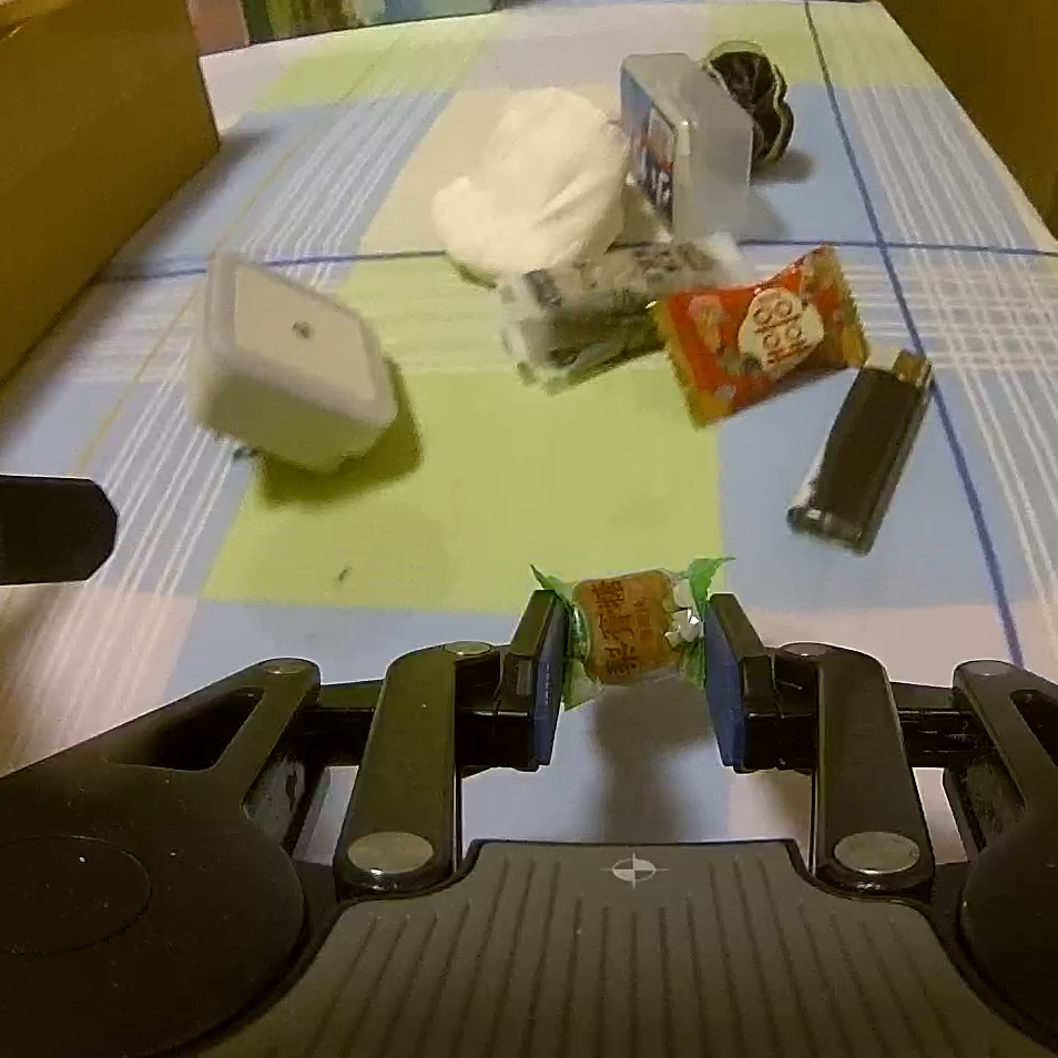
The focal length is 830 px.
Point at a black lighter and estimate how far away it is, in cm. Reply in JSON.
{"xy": [846, 490], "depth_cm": 22.3}
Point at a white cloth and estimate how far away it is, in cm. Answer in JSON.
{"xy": [538, 200], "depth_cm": 30.7}
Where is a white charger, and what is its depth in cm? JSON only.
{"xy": [286, 375], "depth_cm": 21.5}
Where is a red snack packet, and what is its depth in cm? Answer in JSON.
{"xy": [735, 345], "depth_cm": 25.5}
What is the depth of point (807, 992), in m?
0.043
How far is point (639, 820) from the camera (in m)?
0.166
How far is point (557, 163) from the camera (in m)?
0.307
